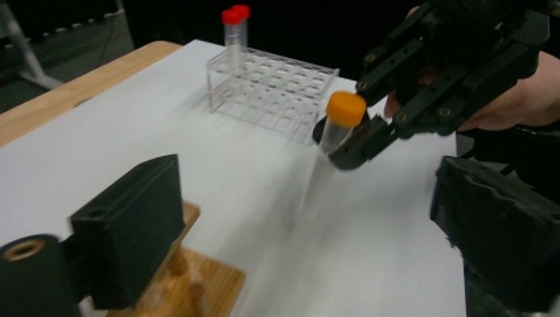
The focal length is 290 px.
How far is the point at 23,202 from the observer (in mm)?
276

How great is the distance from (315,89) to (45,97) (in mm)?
410

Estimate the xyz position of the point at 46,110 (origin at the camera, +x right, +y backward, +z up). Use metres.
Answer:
(-0.337, -0.411, 0.070)

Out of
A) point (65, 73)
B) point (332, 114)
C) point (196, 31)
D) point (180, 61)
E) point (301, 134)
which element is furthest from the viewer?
point (65, 73)

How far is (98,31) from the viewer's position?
2.005m

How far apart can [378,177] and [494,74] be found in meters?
0.202

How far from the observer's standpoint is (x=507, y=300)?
6.4 cm

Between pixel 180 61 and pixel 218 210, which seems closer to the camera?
pixel 218 210

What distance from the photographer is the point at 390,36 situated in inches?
7.72

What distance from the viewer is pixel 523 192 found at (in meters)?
0.067

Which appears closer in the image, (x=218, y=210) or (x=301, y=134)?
(x=218, y=210)

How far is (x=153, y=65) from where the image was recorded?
19.38 inches

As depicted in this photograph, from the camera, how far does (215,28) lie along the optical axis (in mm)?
1257

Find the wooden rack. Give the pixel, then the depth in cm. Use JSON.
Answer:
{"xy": [211, 283], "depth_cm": 22.1}

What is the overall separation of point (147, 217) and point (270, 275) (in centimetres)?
19.3

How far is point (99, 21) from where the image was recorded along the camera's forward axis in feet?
6.955

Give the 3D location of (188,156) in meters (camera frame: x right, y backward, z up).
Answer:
(-0.109, -0.341, 0.003)

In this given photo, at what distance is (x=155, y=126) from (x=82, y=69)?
64.03 inches
